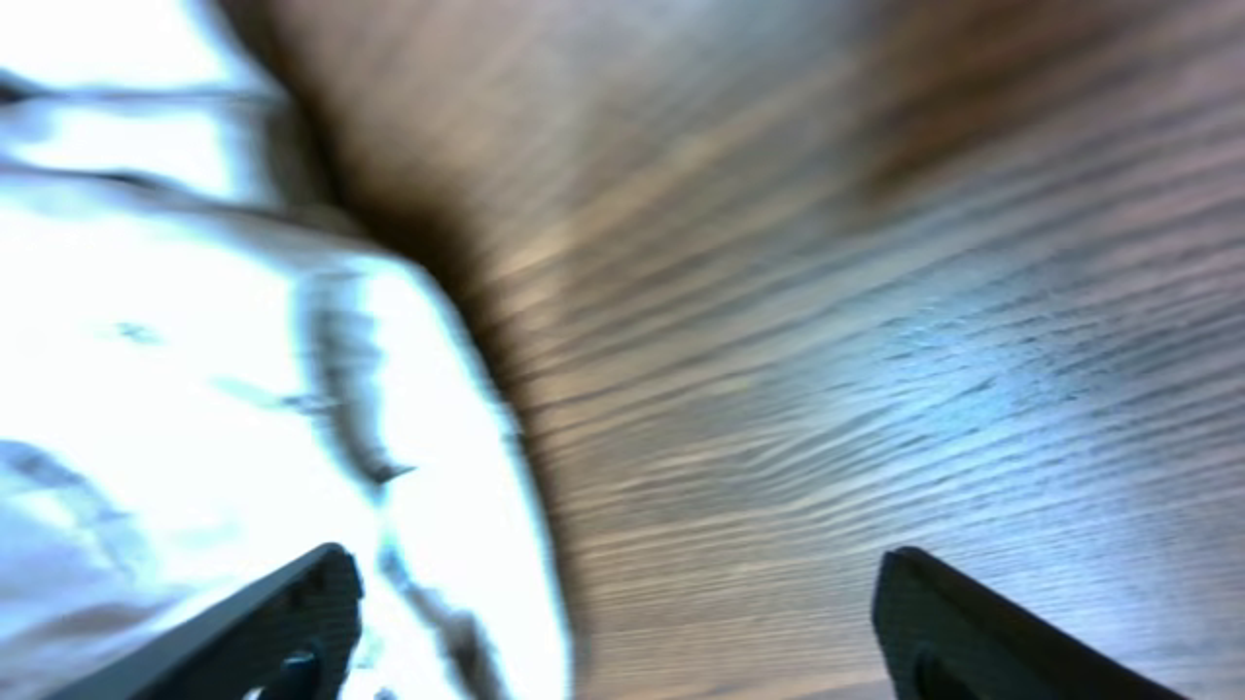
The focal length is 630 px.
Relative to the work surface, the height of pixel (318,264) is 3.2 cm.
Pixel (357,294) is 2.6 cm above the work surface.
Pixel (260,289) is 4.0 cm above the work surface.
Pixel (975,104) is 0.0 cm above the work surface.
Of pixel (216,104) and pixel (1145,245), pixel (216,104) is higher.
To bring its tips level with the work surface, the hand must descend 6.7 cm.
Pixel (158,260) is 4.5 cm above the work surface.
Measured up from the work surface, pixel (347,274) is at 2.8 cm.
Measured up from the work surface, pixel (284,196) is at 2.3 cm.
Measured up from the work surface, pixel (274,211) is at 2.7 cm.
